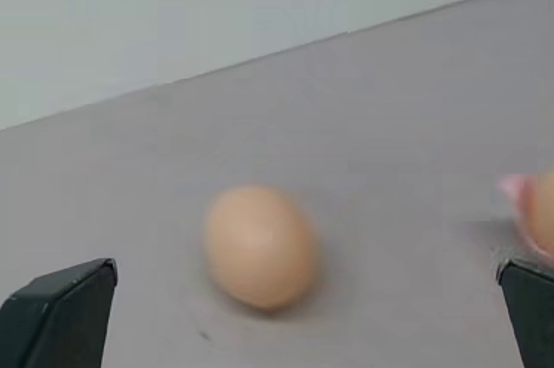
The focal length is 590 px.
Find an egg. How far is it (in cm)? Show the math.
Position in the image: (260, 244)
Edges: (261, 186), (261, 309)
Span in the image = 309 - 186 = 123 px
True span ~ 4.3 cm
Distance from the camera = focal length * true span / span in the image = 590 * 4.3 / 123 = 20.6 cm
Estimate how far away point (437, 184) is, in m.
0.24
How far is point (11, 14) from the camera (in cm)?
36.0
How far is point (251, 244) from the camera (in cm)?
19.7
